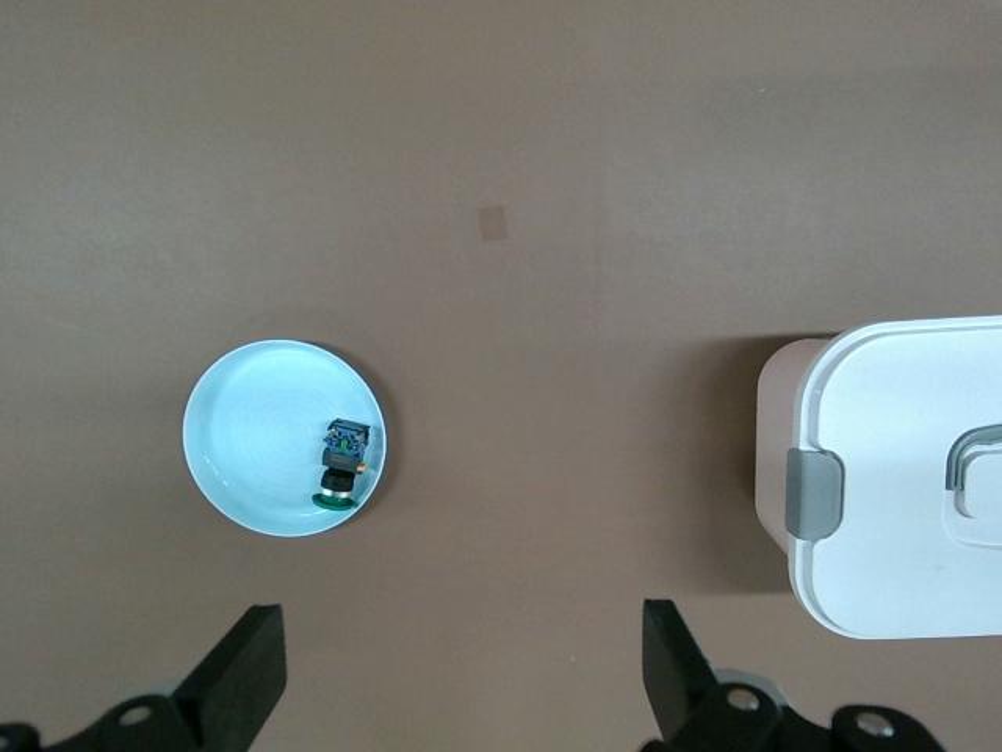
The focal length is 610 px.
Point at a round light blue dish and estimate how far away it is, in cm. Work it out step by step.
Pixel: (259, 411)
Edge pixels: (183, 438), (385, 438)
Span in the image = 385 - 183 = 202 px
Physical span: about 18.5 cm
Distance = focal length * physical span / span in the image = 610 * 18.5 / 202 = 55.9 cm
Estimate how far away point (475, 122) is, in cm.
53.0
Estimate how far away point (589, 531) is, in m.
0.59
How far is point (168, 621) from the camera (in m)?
0.60
